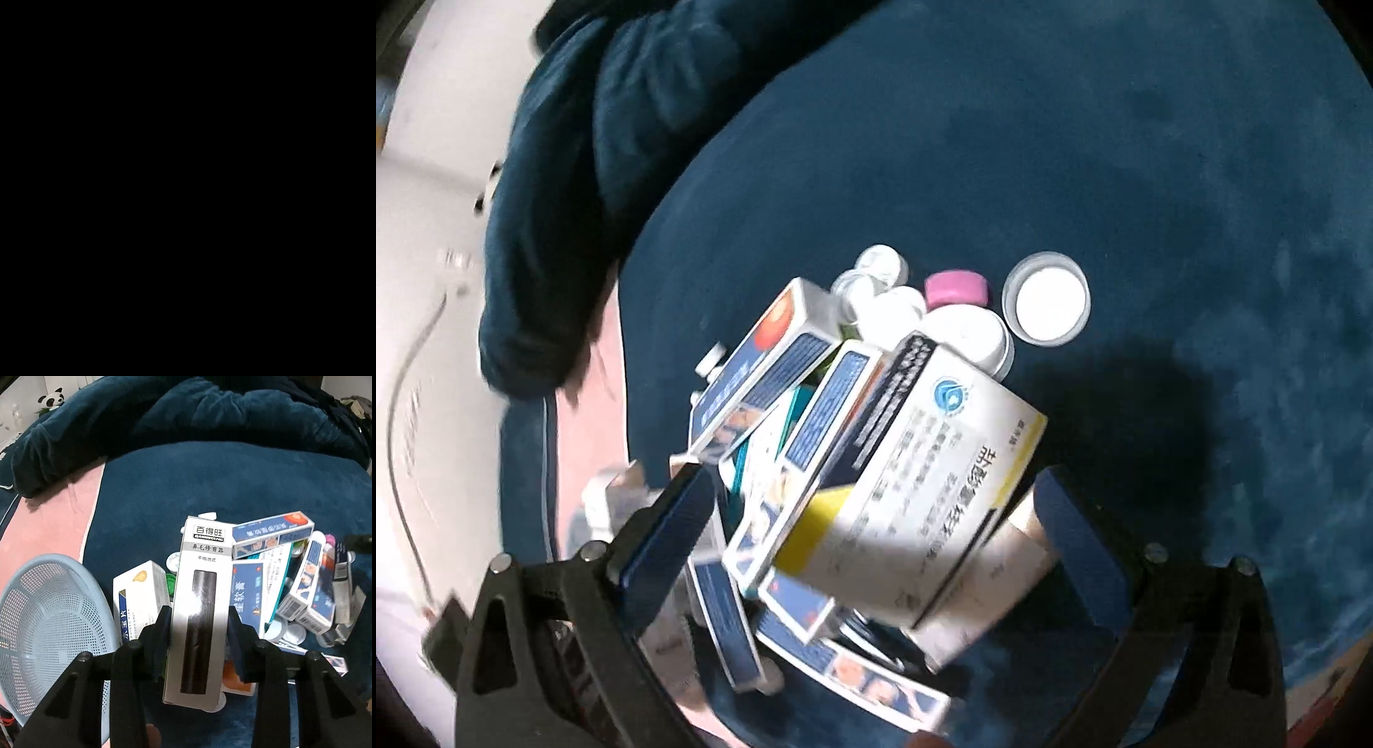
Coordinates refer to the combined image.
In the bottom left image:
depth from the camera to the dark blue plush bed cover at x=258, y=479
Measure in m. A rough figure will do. Approx. 0.32 m
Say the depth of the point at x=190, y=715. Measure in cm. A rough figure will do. Approx. 13 cm
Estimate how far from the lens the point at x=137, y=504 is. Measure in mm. Approx. 305 mm
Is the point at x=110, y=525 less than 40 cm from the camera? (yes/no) Yes
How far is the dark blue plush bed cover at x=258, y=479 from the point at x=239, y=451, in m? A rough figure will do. Approx. 0.15 m
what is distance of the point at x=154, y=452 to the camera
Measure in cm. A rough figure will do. Approx. 42 cm
